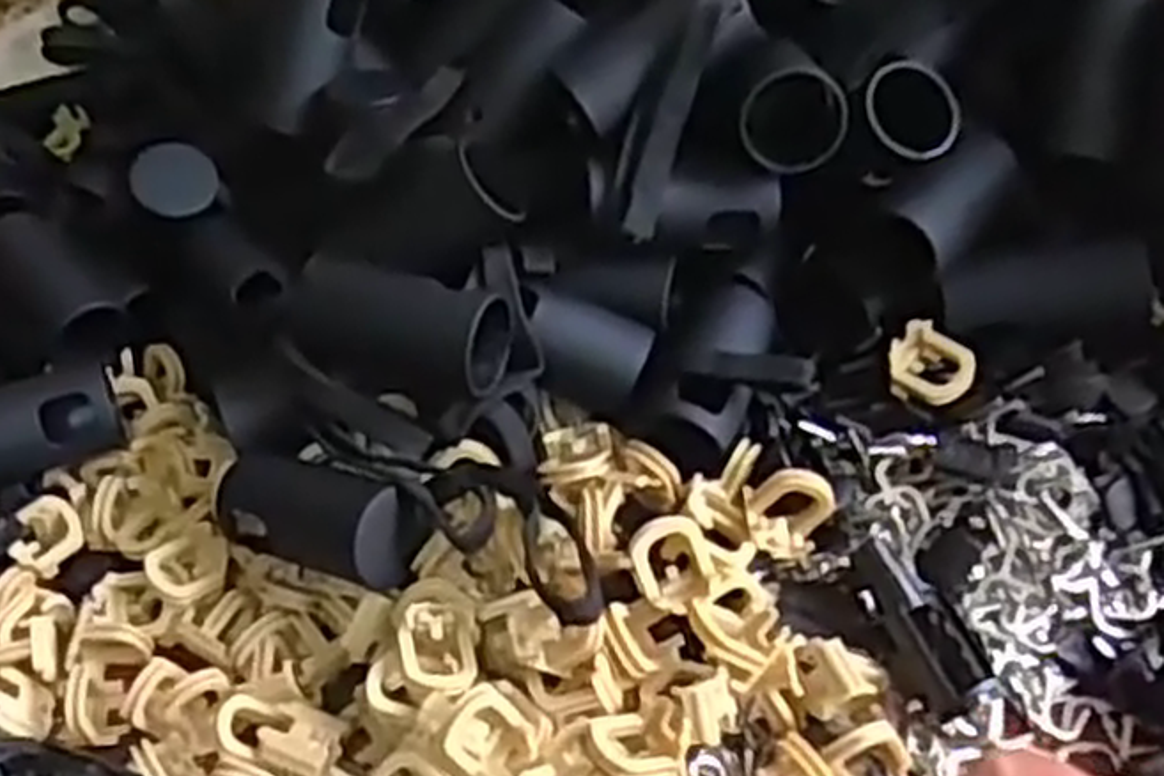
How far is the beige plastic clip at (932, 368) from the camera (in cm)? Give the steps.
Edge pixels: (888, 362), (977, 362)
Physical span ~ 2.8 cm
Apparent span = 977 - 888 = 89 px
Focal length ~ 1340 px
Depth = focal length * physical span / apparent span = 1340 * 2.8 / 89 = 42.2 cm
